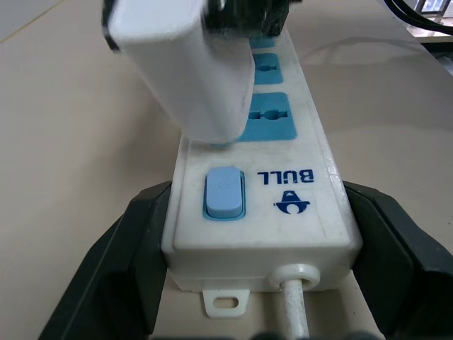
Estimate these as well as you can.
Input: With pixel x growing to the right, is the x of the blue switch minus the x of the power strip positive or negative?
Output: negative
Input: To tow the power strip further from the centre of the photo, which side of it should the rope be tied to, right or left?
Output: right
